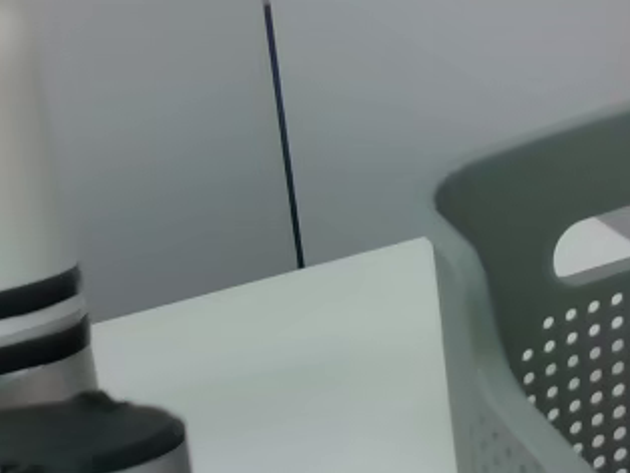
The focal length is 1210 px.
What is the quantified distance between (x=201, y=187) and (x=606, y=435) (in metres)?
0.45

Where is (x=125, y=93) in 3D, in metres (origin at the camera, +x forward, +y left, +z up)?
(0.841, 0.131, 0.099)

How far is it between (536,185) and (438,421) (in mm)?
210

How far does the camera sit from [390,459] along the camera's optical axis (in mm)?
599

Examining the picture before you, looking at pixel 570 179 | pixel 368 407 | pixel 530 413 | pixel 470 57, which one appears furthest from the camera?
pixel 470 57

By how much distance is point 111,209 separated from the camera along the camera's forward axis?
2.859 feet

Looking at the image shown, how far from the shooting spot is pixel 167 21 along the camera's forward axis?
0.83 meters

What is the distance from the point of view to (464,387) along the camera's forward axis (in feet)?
1.32

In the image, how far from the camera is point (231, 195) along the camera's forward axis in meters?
0.90

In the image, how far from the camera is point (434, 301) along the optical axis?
29.03 inches

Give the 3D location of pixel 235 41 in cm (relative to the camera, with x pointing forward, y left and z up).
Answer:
(84.7, 5.5, 13.5)

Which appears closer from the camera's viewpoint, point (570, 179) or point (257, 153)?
point (570, 179)

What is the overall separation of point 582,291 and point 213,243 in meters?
0.47

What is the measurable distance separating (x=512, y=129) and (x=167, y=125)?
253 mm

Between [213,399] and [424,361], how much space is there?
0.12 meters

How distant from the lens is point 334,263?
79.5 cm

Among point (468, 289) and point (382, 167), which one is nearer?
point (468, 289)

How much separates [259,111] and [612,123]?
0.45 meters

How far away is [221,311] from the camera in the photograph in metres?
0.76

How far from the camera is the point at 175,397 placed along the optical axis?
2.215 ft

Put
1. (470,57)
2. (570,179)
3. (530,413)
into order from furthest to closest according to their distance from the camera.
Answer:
(470,57)
(570,179)
(530,413)

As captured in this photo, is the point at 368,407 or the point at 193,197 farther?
the point at 193,197

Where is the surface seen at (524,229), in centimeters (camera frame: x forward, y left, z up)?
(45.2, -7.6, 0.2)
